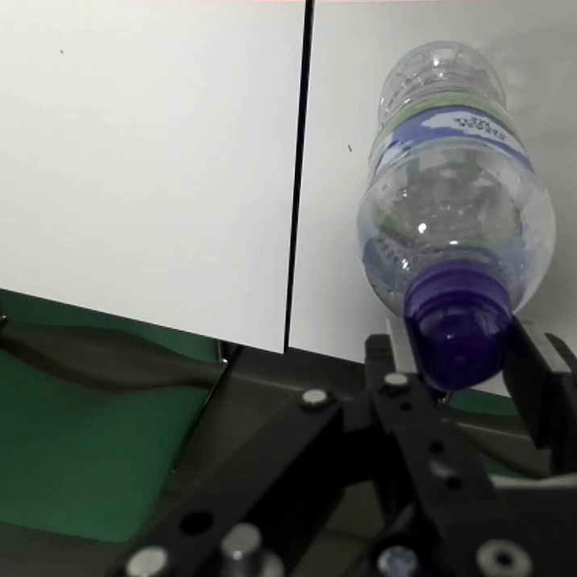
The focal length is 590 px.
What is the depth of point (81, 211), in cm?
50.3
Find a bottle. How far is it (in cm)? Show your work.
Position in the image: (457, 201)
Opposite edges: (361, 252), (536, 177)
Apparent span = √((536 - 361)² + (252 - 177)²) = 190 px
Real span ≈ 6.3 cm
Depth = focal length × real span / apparent span = 590 × 6.3 / 190 = 19.6 cm
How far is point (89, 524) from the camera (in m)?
0.824
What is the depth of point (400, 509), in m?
0.109
